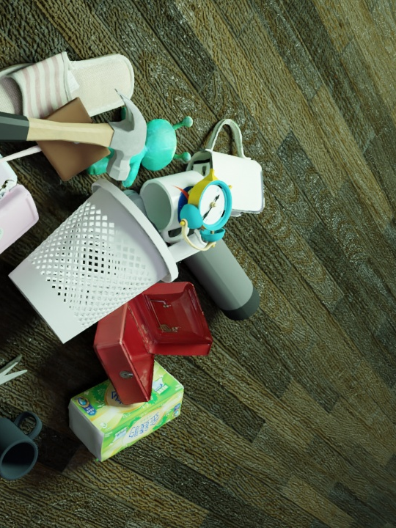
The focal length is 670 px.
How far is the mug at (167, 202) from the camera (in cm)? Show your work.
Edge pixels: (171, 174), (171, 243)
True span across the view ≈ 11.9 cm
Apparent span = 243 - 174 = 69 px
Distance = focal length · true span / apparent span = 670 · 11.9 / 69 = 115.6 cm
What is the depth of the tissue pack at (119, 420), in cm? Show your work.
Edge pixels: (76, 436), (175, 378)
True span across the view ≈ 21.0 cm
Apparent span = √((175 - 76)² + (436 - 378)²) = 115 px
Distance = focal length · true span / apparent span = 670 · 21.0 / 115 = 122.3 cm
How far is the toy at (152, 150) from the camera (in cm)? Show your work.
Edge pixels: (86, 170), (193, 121)
True span across the view ≈ 19.1 cm
Apparent span = √((193 - 86)² + (170 - 121)²) = 118 px
Distance = focal length · true span / apparent span = 670 · 19.1 / 118 = 108.4 cm
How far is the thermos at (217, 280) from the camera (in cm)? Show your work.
Edge pixels: (201, 251), (247, 318)
True span across the view ≈ 15.6 cm
Apparent span = √((247 - 201)² + (318 - 251)²) = 81 px
Distance = focal length · true span / apparent span = 670 · 15.6 / 81 = 129.0 cm
